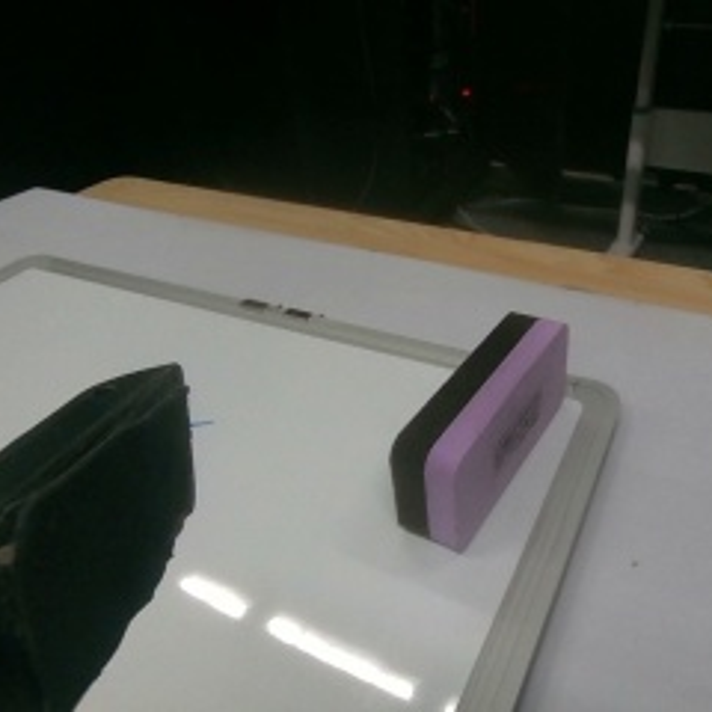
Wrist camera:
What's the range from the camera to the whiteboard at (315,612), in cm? About 23.7 cm.
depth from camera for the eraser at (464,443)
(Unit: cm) Depth: 23.4 cm.
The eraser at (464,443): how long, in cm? Roughly 11.0 cm.
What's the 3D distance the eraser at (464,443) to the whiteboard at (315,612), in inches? They're about 3.3 in apart.
